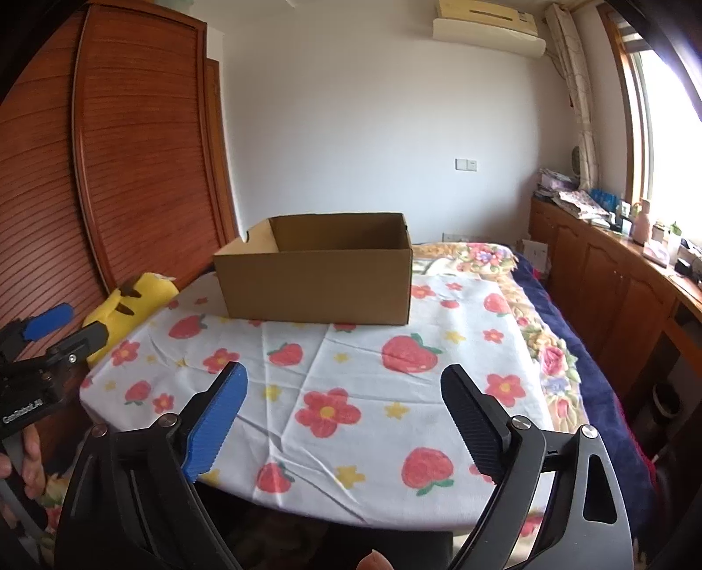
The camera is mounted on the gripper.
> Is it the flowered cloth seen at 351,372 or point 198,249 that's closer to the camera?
the flowered cloth seen at 351,372
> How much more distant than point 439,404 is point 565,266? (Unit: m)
1.044 m
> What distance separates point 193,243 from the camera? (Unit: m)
1.071 m
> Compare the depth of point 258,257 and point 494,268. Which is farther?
point 494,268
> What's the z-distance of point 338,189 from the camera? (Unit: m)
2.039 m
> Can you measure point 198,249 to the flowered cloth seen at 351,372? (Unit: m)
1.078 m
